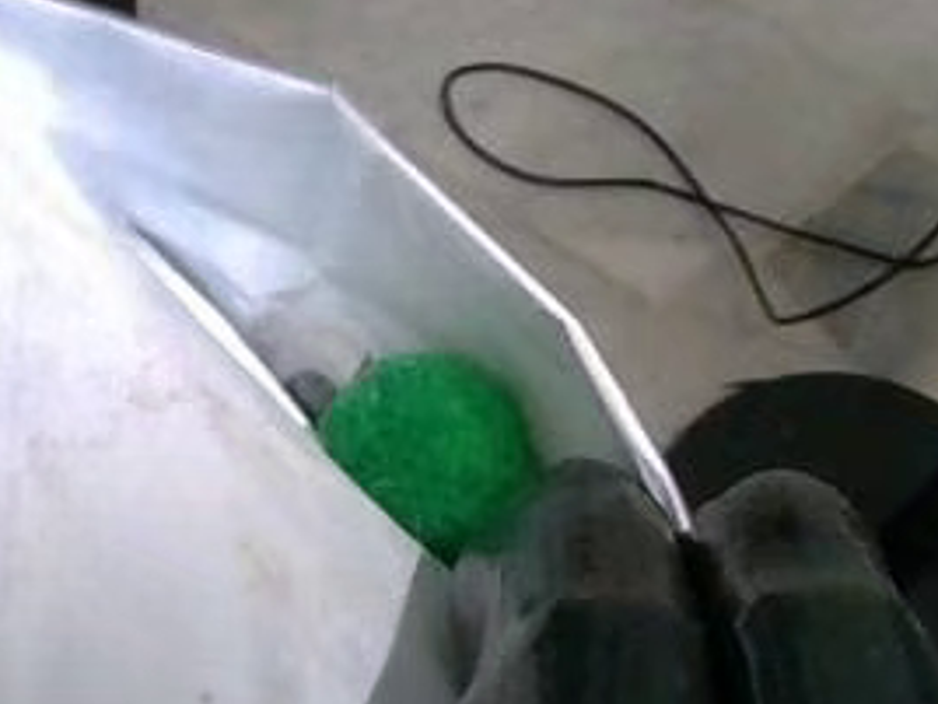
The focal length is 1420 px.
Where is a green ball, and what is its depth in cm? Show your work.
Location: (428, 432)
Endpoints: (380, 501), (499, 383)
Apparent size = √((499 - 380)² + (501 - 383)²) = 168 px
Actual size ≈ 1.4 cm
Depth = focal length × actual size / apparent size = 1420 × 1.4 / 168 = 11.8 cm
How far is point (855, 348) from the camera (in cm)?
95.8
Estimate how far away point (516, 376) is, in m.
0.114
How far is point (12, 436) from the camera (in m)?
0.099
